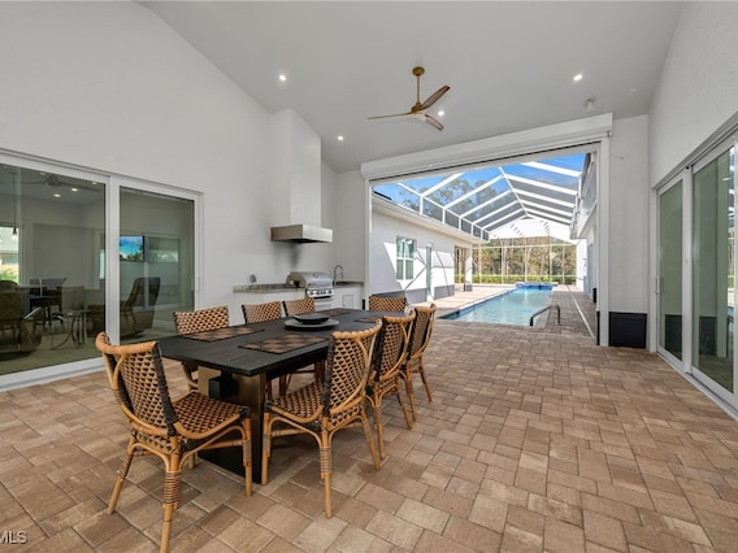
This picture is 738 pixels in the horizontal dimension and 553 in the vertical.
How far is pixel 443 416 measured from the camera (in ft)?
8.83

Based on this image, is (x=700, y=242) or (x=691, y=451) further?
(x=700, y=242)

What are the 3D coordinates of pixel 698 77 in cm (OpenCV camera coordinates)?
(306, -186, 326)

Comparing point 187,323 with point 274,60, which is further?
point 274,60

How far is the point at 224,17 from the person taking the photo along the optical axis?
4.10 metres

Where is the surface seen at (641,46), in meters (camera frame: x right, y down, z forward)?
(3.19, -2.72, 4.08)

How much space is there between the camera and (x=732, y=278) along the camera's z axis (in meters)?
2.94

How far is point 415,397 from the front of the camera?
3099 mm

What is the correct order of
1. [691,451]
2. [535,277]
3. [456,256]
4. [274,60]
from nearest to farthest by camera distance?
[691,451] < [274,60] < [456,256] < [535,277]

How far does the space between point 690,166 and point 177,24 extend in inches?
251

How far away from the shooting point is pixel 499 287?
19.2 metres

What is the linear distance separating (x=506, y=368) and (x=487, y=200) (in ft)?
31.1

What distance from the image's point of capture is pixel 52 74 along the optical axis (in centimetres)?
316

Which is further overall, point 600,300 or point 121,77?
point 600,300

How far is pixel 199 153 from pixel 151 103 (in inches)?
31.2

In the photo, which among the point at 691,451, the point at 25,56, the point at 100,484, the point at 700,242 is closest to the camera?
the point at 100,484

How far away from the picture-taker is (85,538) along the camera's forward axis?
1378 millimetres

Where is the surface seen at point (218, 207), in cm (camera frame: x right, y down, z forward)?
(-228, -105, 493)

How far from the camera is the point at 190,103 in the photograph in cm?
448

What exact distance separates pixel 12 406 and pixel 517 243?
21.7 metres

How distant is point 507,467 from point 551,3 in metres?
4.48

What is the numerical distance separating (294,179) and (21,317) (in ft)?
12.9

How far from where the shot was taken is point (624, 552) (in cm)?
143
